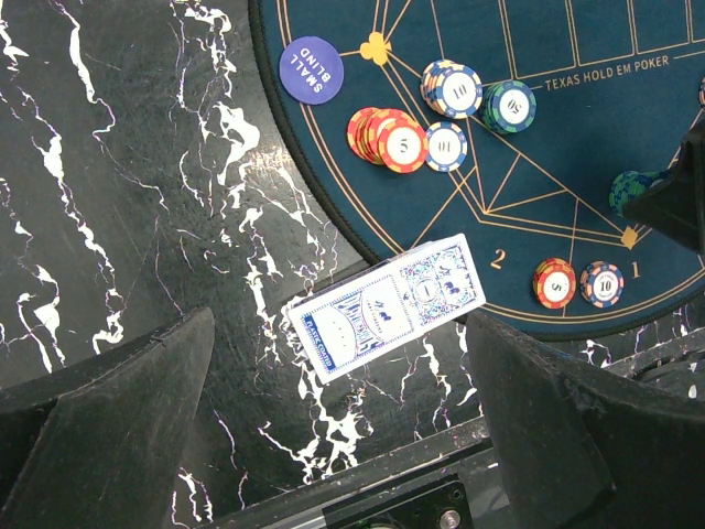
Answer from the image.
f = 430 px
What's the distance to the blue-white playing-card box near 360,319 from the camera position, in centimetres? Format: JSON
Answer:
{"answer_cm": 33}
